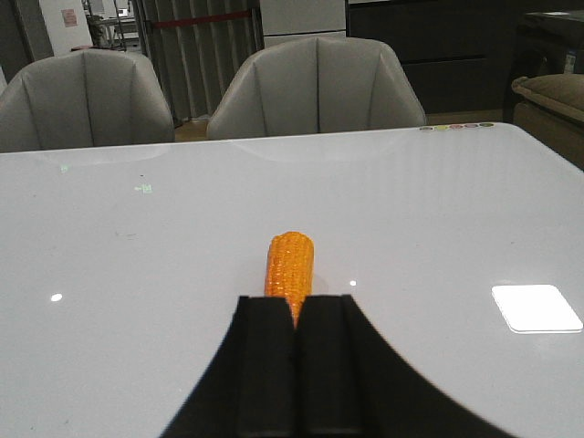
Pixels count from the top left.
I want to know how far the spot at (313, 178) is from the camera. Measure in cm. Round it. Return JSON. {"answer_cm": 68}
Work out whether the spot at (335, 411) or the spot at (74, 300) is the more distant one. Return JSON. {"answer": "spot at (74, 300)"}
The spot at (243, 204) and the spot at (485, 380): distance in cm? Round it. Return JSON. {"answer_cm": 38}
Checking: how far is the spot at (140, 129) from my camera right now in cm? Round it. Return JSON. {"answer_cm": 118}
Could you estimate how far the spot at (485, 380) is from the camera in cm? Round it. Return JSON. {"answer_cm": 32}
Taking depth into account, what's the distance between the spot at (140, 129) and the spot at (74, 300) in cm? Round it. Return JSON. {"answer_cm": 81}
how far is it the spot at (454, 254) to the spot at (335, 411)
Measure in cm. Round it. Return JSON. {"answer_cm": 42}
